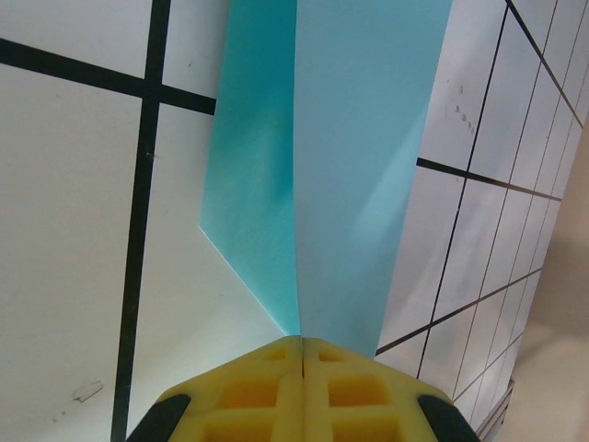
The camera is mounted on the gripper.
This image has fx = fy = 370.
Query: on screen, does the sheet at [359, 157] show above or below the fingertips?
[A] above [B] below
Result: [A]
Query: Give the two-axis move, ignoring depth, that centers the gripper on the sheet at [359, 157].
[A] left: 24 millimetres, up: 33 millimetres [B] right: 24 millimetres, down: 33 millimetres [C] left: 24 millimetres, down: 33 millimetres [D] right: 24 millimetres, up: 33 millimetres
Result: [D]
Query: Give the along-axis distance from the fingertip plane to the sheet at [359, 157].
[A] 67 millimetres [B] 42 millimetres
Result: [A]
